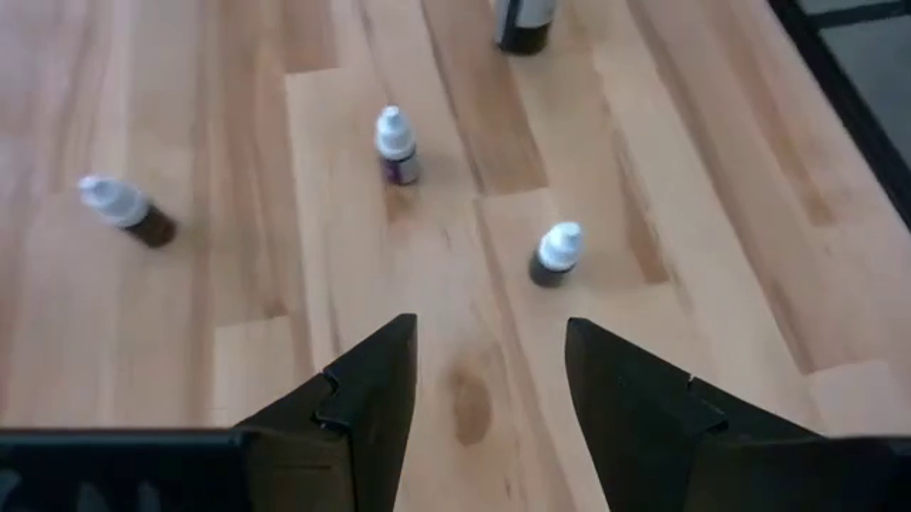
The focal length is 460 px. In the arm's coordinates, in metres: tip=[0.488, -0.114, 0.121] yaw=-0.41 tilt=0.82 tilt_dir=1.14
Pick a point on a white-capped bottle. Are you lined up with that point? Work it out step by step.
White-capped bottle: pixel (396, 144)
Spot straight below the gripper: (478, 411)
Error right in the image ≈ -0.037 m
Error up in the image ≈ 0.111 m
Image right, in the arm's axes = (cos(yaw), sin(yaw)) = (cos(-0.41), sin(-0.41)) = (0.917, -0.399)
Image up, in the arm's axes = (-sin(yaw), cos(yaw)) = (0.399, 0.917)
Move = error right × image right + error up × image up = -0.037 × (0.917, -0.399) + 0.111 × (0.399, 0.917) = (0.010, 0.117) m
New position = tip + move = (0.488, -0.114) + (0.010, 0.117) = (0.498, 0.003) m
Distance to move = √(0.010² + 0.117²) = 0.117 m
Lined up (within 0.02 m)? 0.117 ≥ 0.02, so no
